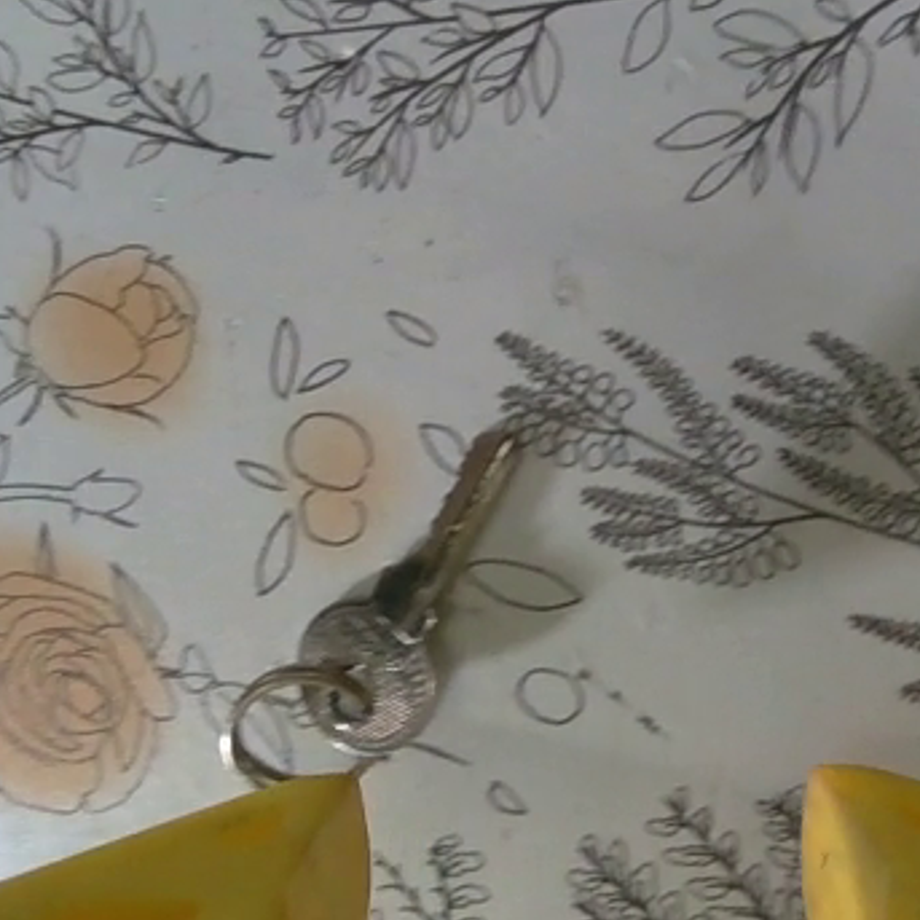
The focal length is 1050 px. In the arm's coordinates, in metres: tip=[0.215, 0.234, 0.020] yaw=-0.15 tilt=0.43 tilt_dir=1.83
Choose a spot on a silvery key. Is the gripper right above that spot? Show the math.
Silvery key: pixel (400, 620)
Where the gripper would land: (602, 786)
Gap right in the image: about -0.020 m
Gap up in the image: about 0.016 m
Image right, in the arm's axes = (cos(yaw), sin(yaw)) = (cos(-0.15), sin(-0.15)) = (0.989, -0.149)
Image up, in the arm's axes = (-sin(yaw), cos(yaw)) = (0.149, 0.989)
Move = gap right * image right + gap up * image up = -0.020 * (0.989, -0.149) + 0.016 * (0.149, 0.989) = (-0.017, 0.019) m
New position = tip + move = (0.215, 0.234) + (-0.017, 0.019) = (0.198, 0.253) m
Length of the move = sqrt((-0.017)^2 + 0.019^2) = 0.025 m
Lined up (within 0.02 m)? 0.025 >= 0.02, so no
